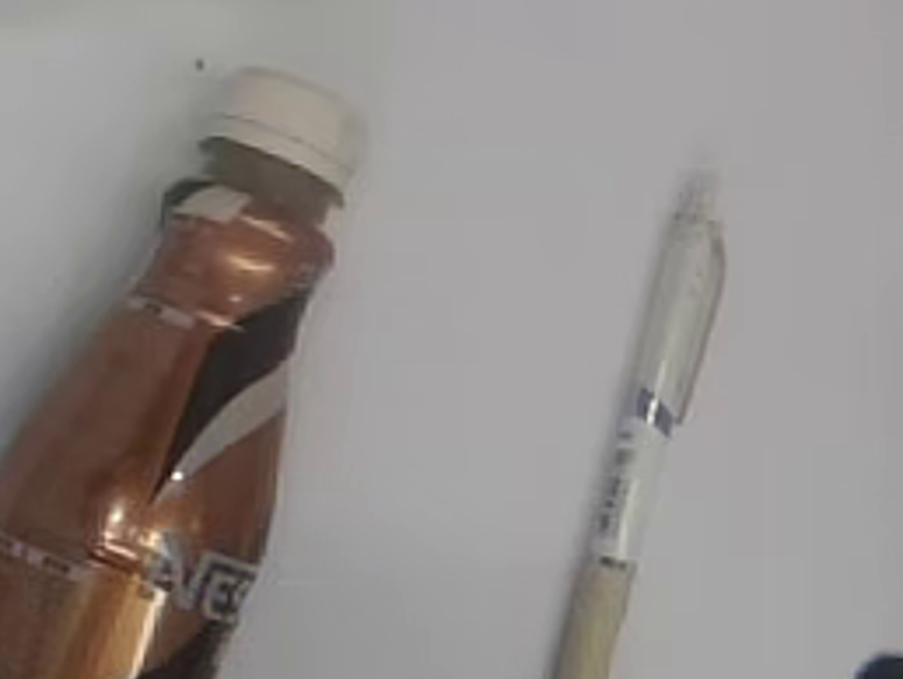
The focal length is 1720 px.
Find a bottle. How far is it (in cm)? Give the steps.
Pixel: (106, 565)
Opposite edges: (28, 422), (267, 519)
Apparent span = √((267 − 28)² + (519 − 422)²) = 258 px
Physical span ≈ 5.2 cm
Distance from the camera = focal length × physical span / apparent span = 1720 × 5.2 / 258 = 34.7 cm
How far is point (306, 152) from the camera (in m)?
0.351
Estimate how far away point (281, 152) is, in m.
0.349
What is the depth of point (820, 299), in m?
0.422
